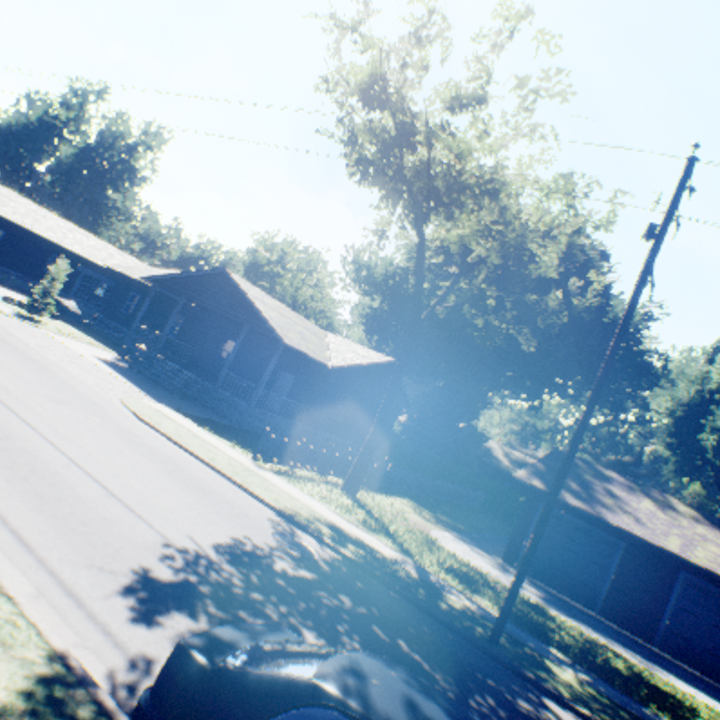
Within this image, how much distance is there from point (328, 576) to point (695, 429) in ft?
179

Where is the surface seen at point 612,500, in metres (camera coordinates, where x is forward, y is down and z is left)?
(25.29, 5.87, -10.72)

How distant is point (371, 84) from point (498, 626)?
63.8 feet

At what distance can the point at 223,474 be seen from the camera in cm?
1645

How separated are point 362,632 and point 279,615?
177 cm

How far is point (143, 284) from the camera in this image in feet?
133

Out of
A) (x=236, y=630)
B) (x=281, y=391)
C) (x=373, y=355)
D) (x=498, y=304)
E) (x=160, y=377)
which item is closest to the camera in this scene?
(x=236, y=630)

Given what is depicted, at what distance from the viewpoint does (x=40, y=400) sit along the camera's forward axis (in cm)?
1493

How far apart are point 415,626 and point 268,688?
322 inches

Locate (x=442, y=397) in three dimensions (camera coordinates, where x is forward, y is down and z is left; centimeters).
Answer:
(5608, 337, -786)

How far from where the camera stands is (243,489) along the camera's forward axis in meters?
16.0

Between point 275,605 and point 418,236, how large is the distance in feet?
59.7

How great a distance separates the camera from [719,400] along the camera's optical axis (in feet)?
182

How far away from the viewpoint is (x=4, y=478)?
30.5ft

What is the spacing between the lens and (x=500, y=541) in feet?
104

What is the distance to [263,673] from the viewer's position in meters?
4.52

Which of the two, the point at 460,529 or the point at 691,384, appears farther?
the point at 691,384

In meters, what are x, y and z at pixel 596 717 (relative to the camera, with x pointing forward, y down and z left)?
(11.45, 6.65, -4.42)

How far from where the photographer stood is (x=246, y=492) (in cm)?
1595

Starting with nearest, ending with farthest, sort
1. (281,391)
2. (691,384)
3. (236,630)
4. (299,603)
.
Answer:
(236,630), (299,603), (281,391), (691,384)

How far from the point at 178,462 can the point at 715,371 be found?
56.6 metres

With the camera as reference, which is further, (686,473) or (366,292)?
(686,473)

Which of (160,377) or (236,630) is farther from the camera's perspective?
(160,377)
